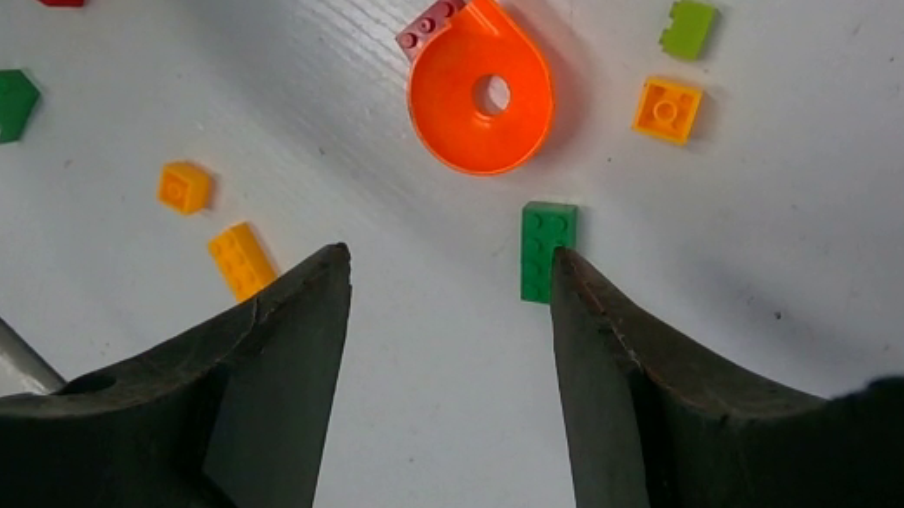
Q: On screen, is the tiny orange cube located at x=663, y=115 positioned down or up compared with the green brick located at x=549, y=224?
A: Up
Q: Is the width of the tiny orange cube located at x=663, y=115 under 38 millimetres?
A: Yes
